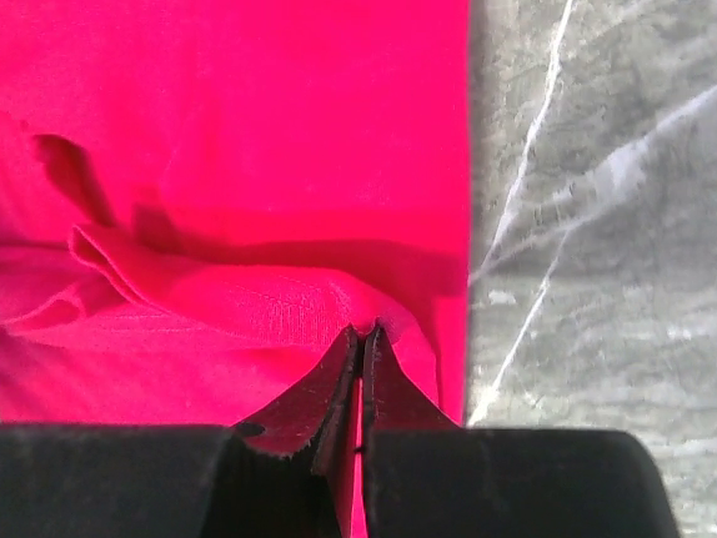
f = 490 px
What distance separates the spot at (666, 297) from the camera? A rough figure will do. Write numbers in words.
Fifteen centimetres

The spot at (666, 297) from the spot at (451, 135), distance? A rough figure will do. Write numbers in words.
Nine centimetres

Estimate the camera's range to the spot at (161, 345). A rough figure will do. Write numbers in words.
Twenty centimetres

Tell me: the spot at (471, 16) or the spot at (224, 83), which is nearer the camera?
The spot at (471, 16)

Given 30 centimetres, is the spot at (451, 135) nearer the camera than that?
Yes

Where along the depth axis is the spot at (641, 192), counting from the camera? A rough figure will do. Write numbers in words.
Fourteen centimetres

From the camera, how far is the spot at (476, 336)? A rough figure will do. Write numbers in words.
Eighteen centimetres

